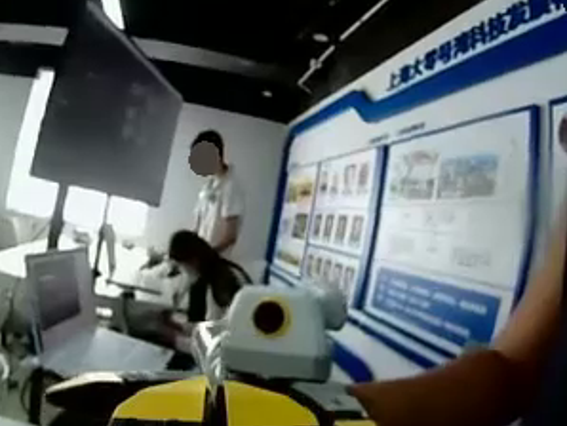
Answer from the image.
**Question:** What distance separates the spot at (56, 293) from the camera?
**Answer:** 0.82 meters.

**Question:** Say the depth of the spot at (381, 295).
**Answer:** 2.21 meters.

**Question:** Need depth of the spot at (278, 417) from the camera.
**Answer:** 0.09 meters.

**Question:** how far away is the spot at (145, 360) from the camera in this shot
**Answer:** 0.93 meters.

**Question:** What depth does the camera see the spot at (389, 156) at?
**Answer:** 2.40 meters.

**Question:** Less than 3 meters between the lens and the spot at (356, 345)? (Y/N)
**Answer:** Y.

